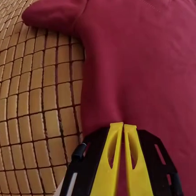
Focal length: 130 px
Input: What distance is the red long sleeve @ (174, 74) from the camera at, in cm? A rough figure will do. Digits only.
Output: 18
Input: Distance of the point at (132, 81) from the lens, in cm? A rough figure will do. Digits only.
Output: 17
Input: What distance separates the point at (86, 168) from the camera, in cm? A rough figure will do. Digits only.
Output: 7
